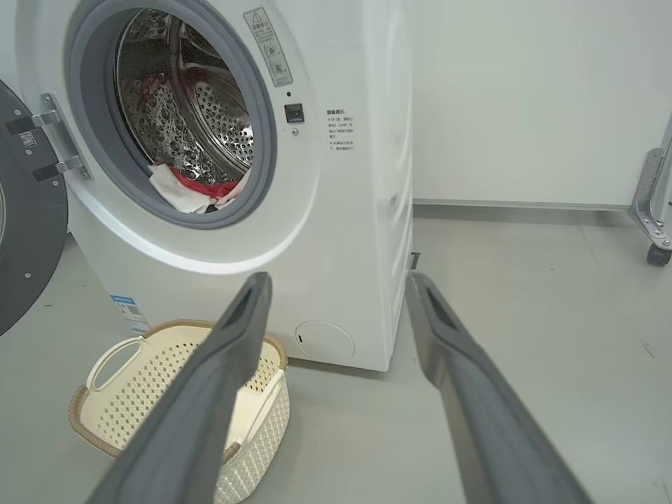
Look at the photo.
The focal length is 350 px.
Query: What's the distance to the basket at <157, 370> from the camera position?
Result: Somewhere near 22.4 inches.
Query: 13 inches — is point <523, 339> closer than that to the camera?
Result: Nope
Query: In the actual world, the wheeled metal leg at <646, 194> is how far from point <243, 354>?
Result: Around 44.1 inches.
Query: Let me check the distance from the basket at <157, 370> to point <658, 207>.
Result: ~47.0 inches
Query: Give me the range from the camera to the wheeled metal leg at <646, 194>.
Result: I'd estimate 33.4 inches.
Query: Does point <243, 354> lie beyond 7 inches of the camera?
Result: Nope
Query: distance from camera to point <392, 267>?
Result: It's about 23.0 inches away.
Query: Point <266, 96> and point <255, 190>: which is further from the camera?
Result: Point <255, 190> is further away.
